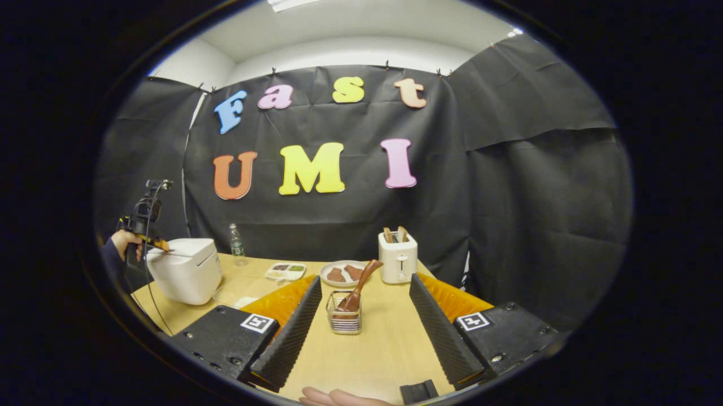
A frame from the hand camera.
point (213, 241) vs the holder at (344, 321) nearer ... holder at (344, 321)
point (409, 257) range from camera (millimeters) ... 549
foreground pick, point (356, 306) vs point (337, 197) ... point (356, 306)
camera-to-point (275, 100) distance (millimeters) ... 842
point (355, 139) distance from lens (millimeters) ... 918
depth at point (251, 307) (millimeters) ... 79
